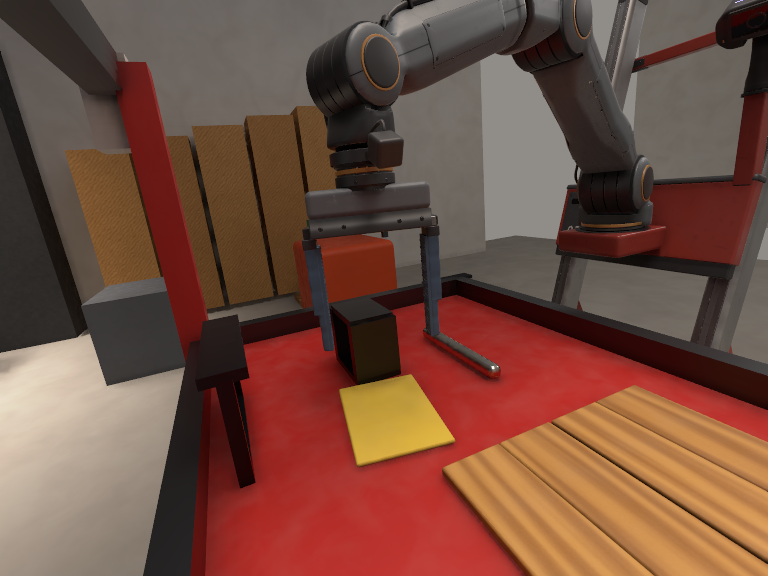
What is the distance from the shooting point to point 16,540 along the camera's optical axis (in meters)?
1.30

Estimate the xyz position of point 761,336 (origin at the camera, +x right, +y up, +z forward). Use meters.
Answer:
(2.224, -0.286, 2.189)

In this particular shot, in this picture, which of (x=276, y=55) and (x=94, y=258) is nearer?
(x=94, y=258)

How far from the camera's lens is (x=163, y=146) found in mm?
606

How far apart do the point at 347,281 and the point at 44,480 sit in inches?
70.38

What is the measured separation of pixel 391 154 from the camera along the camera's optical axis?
0.31m

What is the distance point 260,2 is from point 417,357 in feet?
15.22

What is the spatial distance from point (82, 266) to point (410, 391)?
439.2cm

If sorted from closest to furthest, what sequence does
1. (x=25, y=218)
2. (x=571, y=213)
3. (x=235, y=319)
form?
(x=235, y=319)
(x=571, y=213)
(x=25, y=218)

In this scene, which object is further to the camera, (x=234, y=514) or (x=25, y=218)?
(x=25, y=218)

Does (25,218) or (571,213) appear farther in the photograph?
(25,218)

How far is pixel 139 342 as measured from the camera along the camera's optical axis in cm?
244.0

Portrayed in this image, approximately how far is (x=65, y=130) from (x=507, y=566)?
4672mm

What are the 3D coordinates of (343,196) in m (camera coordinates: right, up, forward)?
(-0.041, 0.092, 0.375)

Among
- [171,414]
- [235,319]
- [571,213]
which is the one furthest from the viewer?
[171,414]

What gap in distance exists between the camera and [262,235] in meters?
3.88

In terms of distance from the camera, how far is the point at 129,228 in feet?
11.16

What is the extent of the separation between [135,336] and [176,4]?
326.7 cm

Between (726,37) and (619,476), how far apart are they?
80.0 cm

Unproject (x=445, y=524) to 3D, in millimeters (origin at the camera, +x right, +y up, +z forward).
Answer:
(51, -198, 311)

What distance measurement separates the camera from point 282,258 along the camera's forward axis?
4007mm

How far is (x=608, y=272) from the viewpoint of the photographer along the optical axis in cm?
382.7

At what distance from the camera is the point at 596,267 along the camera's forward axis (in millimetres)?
4064
